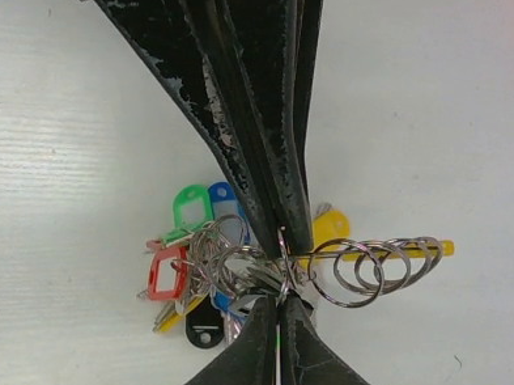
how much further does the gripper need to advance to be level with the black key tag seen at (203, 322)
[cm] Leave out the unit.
6.4
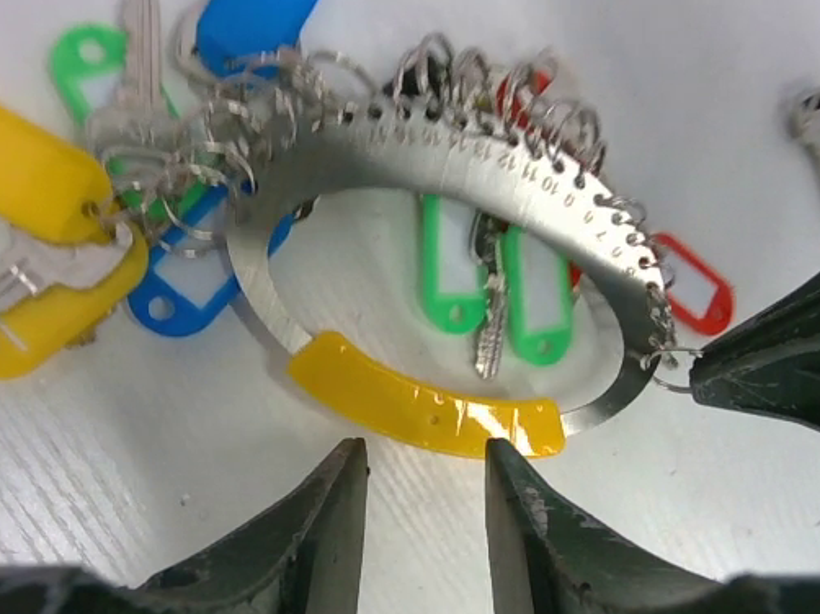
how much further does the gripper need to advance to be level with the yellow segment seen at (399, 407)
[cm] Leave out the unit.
1.9
